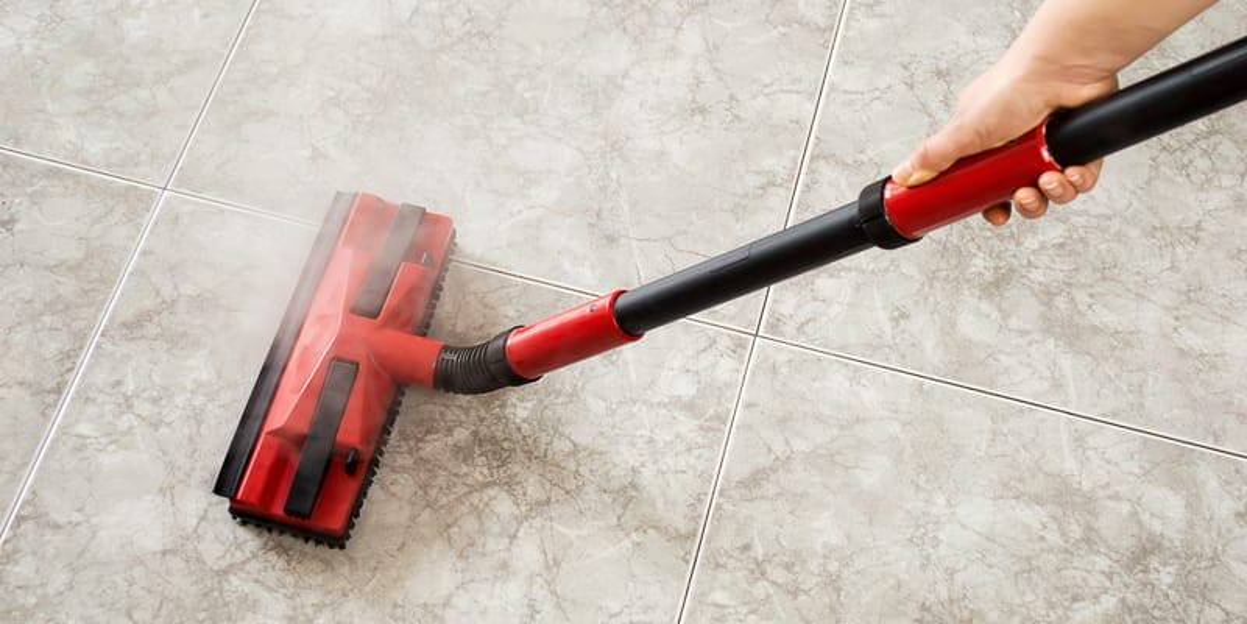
Could you tell me how long the red plastic housing at x=359, y=347 is in the real world? I need it in cm. A rough figure will do. Reply in plain English. I'd say 27 cm.
which one closer to camera, the red handle grip at x=968, y=186 or the red plastic housing at x=359, y=347? Reply in plain English. The red handle grip sits closer.
distance the red plastic housing at x=359, y=347 and the red handle grip at x=968, y=186
I need it in cm. A rough figure will do. Reply in plain English. Looks like 52 cm.
